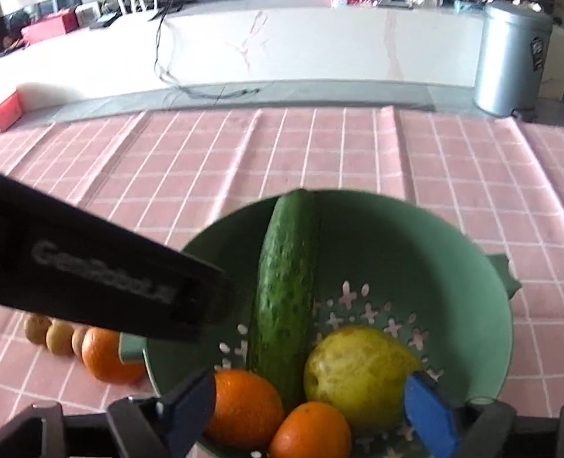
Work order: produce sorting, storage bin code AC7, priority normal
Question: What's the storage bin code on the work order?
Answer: AC7

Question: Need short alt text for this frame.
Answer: Robot gripper over a green colander of produce on a pink checked cloth.

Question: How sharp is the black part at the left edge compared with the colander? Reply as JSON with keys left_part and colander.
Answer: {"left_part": "blurry", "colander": "sharper"}

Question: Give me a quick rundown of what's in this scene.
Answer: A green colander sits on a pink cloth with a white grid pattern, holding a long green vegetable, a yellow-green fruit and two orange fruits. Another orange fruit and some small brown items lie on the cloth to the left. Black gripper parts show in the foreground, and there's a grey bin in the back right.

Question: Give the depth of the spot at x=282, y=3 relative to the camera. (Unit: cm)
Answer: 154.7 centimeters

